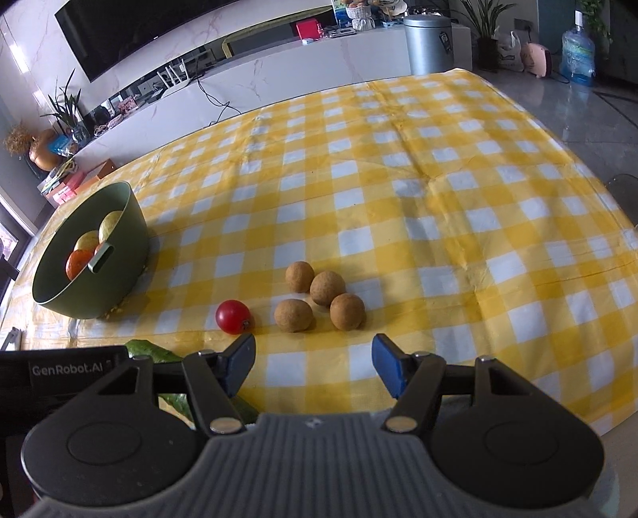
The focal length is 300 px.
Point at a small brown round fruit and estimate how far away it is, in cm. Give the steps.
Location: (346, 308)
Opposite edges: (347, 293), (347, 330)
Span in pixels = 330 − 293 = 37 px
Physical span ≈ 2.7 cm
Distance = focal length × physical span / span in pixels = 300 × 2.7 / 37 = 21.9 cm
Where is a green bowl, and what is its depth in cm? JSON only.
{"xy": [107, 279], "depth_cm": 26.0}
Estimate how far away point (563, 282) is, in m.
0.183
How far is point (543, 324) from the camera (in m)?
0.170
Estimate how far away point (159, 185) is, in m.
0.449
